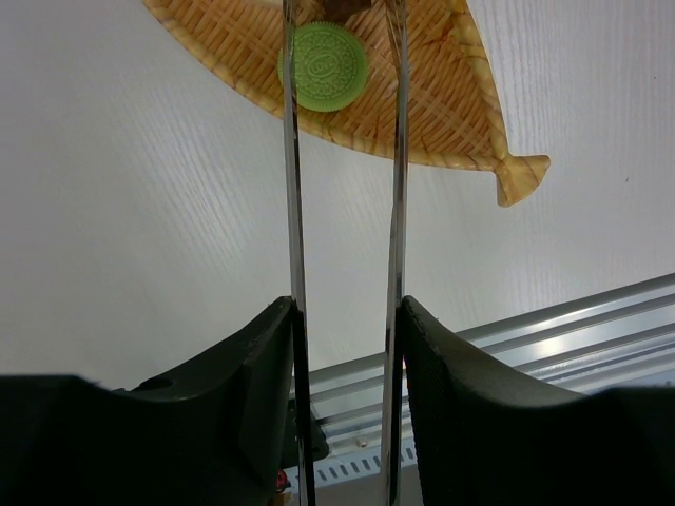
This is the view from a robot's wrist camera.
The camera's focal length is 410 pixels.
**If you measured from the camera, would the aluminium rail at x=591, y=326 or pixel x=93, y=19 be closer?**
pixel x=93, y=19

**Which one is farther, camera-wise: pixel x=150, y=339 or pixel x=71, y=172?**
pixel x=150, y=339

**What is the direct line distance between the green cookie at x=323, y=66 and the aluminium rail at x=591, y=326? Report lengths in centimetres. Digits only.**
28.1

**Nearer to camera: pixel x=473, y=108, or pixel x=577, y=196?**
pixel x=473, y=108

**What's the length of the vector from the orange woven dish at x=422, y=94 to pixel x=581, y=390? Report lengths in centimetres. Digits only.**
29.3

